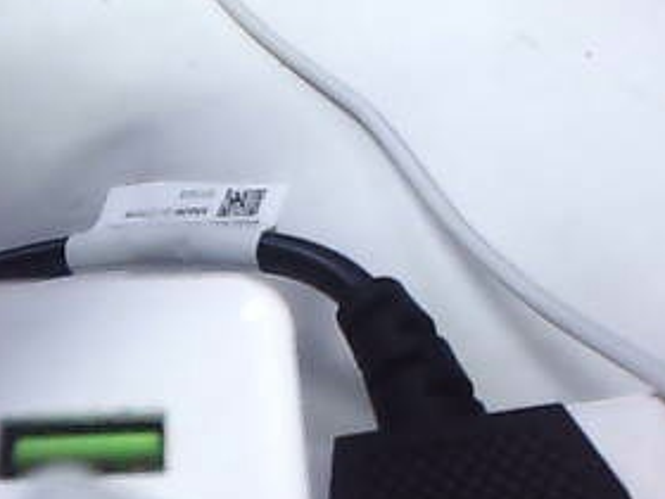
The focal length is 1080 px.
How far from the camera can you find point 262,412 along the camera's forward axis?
8.7 cm

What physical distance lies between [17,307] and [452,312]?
0.13 meters

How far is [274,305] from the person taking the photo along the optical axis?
92 millimetres

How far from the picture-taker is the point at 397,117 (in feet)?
0.77

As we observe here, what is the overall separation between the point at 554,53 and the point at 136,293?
0.575ft

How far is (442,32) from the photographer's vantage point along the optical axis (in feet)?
0.81

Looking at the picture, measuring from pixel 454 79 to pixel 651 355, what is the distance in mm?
73

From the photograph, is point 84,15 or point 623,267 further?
point 84,15

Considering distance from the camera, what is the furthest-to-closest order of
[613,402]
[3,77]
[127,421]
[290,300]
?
[3,77], [290,300], [613,402], [127,421]

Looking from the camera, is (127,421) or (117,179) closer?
(127,421)

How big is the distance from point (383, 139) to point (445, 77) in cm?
2.4

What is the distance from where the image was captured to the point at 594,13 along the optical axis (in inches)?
9.96

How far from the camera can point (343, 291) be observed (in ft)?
0.54

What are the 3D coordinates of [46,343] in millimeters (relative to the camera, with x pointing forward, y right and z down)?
(86, -23, 8)

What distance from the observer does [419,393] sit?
0.480 ft

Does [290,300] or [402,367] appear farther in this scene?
[290,300]

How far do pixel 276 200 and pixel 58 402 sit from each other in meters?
0.11

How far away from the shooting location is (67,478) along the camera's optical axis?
0.266ft

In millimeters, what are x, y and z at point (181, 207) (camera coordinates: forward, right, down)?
(191, -27, -7)

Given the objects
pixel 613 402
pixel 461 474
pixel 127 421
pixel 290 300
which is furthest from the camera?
pixel 290 300

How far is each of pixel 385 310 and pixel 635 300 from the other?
0.07 meters

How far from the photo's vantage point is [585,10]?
0.832ft

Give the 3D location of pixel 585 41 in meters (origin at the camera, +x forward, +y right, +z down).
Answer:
(0.248, 0.057, -0.047)
